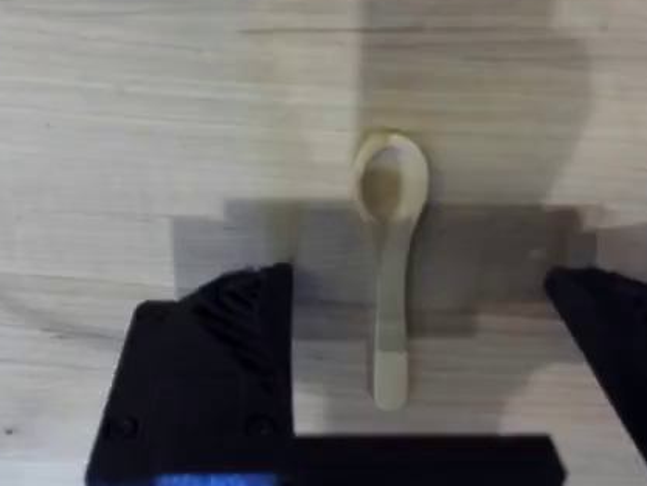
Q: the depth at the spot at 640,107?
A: I'd estimate 188 millimeters.
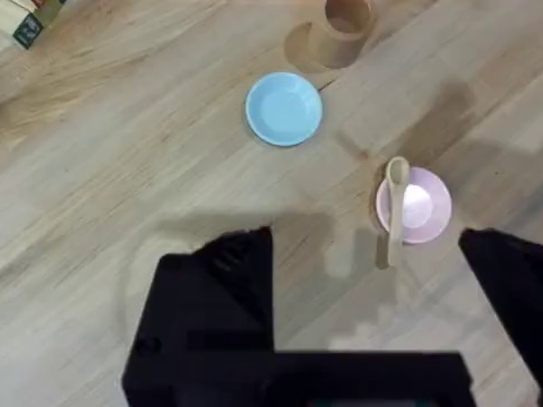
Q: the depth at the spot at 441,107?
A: I'd estimate 452 millimeters.
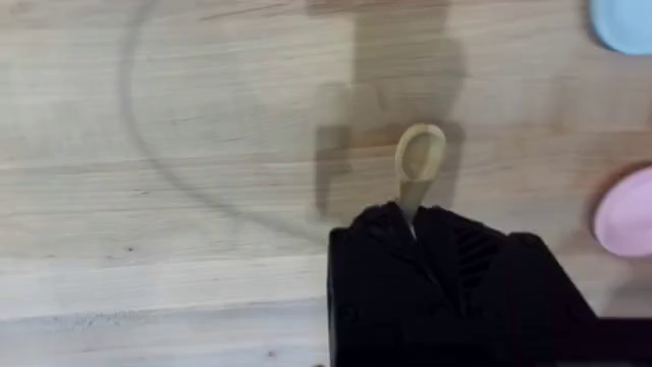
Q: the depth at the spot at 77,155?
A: I'd estimate 274 millimeters.
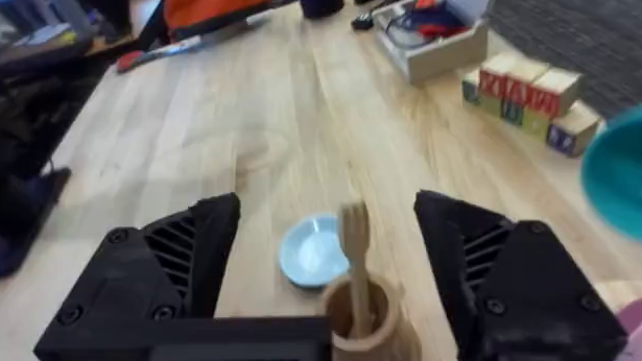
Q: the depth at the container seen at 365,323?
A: I'd estimate 268 millimeters.
